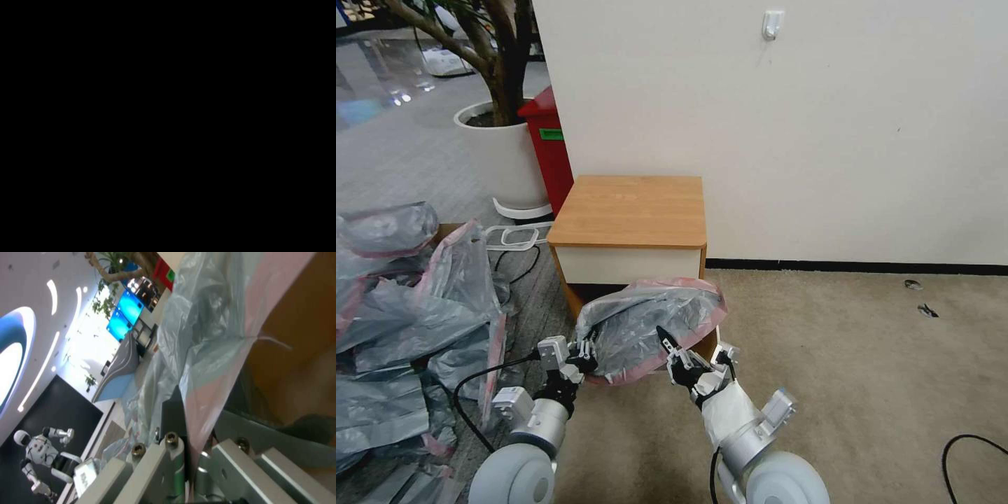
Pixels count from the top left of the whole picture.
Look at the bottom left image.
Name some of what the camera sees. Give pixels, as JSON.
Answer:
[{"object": "bag", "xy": [206, 322]}]

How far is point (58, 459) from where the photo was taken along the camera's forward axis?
2.549 metres

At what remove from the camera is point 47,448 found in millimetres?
2493
